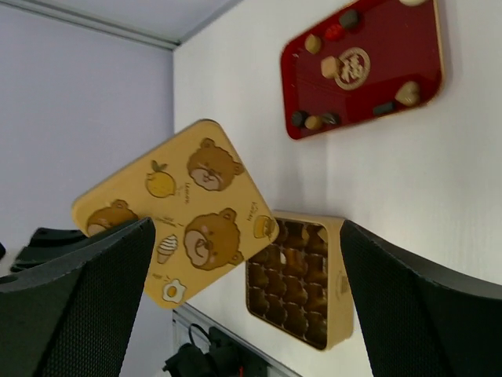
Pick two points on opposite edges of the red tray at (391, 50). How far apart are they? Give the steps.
True size ≈ 23.1 cm
Edge pixels: (283, 82), (439, 40)
Size in the image = √((439 − 283)² + (82 − 40)²) = 162 px
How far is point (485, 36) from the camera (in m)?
0.311
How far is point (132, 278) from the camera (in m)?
0.121
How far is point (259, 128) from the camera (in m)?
0.584
